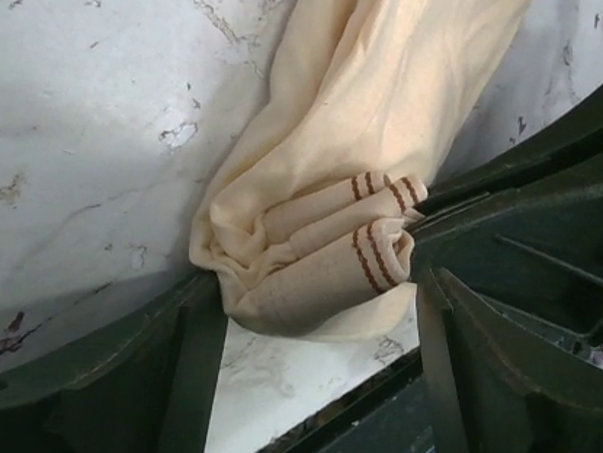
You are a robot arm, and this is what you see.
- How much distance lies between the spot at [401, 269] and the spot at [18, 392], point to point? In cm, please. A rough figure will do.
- 9 cm
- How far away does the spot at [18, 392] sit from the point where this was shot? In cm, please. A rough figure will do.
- 7 cm
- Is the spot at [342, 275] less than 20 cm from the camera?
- yes
